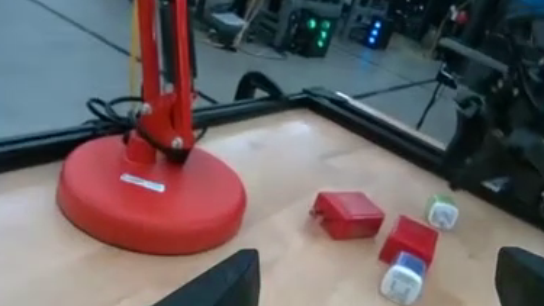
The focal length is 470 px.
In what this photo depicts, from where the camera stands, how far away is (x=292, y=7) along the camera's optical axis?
496.7cm

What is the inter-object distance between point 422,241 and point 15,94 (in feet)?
7.963

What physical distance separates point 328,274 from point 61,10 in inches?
156.28

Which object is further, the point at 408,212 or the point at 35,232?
the point at 408,212

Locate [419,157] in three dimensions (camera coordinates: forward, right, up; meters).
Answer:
(0.677, 0.220, -0.006)

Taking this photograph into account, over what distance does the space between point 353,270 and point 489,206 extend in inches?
12.64

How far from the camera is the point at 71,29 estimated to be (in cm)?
351.9

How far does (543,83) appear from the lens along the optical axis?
46.3 centimetres

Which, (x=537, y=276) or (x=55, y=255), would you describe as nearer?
(x=537, y=276)

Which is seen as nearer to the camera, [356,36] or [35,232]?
[35,232]

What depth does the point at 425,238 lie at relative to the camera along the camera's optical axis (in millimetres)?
421

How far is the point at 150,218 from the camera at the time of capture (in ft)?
1.118

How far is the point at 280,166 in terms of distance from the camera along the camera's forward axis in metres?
0.539

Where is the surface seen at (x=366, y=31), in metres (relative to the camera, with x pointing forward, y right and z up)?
(6.056, 1.232, 1.569)

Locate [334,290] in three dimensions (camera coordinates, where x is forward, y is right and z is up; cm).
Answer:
(36.1, 5.0, -10.9)

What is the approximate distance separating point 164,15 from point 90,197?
14.0 centimetres

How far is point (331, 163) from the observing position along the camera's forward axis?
0.590 m

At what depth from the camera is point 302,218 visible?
1.471 ft

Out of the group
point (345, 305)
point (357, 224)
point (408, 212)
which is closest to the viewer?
point (345, 305)

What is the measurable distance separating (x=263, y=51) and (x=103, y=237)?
4.527 meters

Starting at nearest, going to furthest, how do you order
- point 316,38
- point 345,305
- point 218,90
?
1. point 345,305
2. point 218,90
3. point 316,38

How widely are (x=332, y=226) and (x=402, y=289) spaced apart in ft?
0.306

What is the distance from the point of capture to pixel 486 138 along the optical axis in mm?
474
